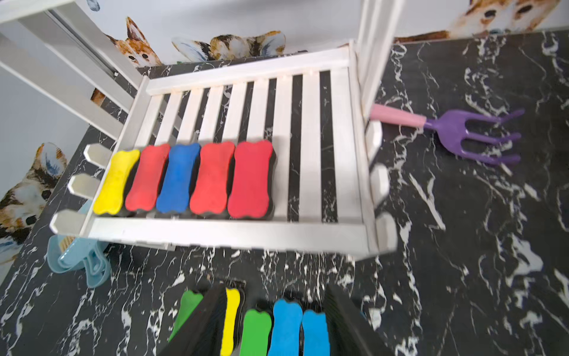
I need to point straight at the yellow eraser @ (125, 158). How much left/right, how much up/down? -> 17.5 cm left and 0.6 cm up.
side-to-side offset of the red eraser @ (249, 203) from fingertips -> 2.4 cm left.
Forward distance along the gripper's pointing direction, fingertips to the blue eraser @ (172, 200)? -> About 10.1 cm.
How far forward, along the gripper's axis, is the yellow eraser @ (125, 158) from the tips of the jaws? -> About 15.2 cm.
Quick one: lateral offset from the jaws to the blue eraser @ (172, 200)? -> 10.1 cm left.
